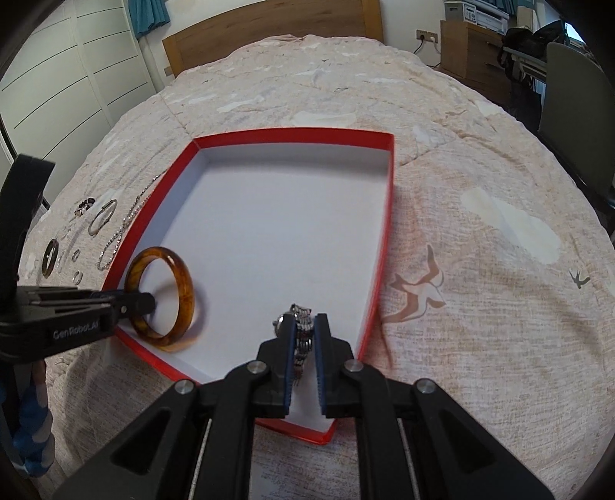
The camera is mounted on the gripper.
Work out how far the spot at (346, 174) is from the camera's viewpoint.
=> about 7.9 inches
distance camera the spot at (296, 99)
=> about 15.3 inches
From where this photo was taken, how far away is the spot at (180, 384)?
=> about 2.4 inches
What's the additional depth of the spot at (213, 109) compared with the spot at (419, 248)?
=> about 11.7 inches
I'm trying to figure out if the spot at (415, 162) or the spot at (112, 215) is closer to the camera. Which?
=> the spot at (415, 162)
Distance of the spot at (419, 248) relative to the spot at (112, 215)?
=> about 14.7 inches
